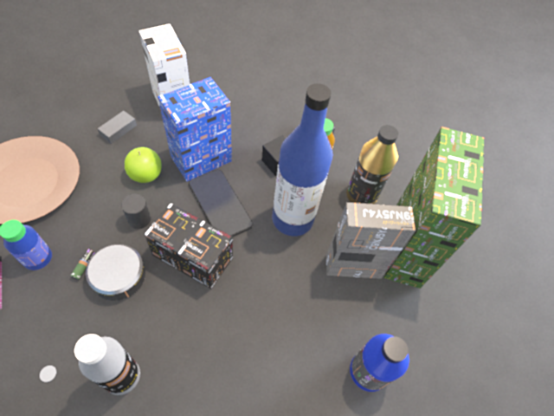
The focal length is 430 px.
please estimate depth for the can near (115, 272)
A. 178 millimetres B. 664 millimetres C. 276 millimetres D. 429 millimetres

B.

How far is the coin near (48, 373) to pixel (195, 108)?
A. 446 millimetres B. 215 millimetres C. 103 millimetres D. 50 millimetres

A.

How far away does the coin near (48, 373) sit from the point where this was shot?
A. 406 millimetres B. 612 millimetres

B.

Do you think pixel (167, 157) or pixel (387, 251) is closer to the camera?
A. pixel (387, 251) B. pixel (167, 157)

A.

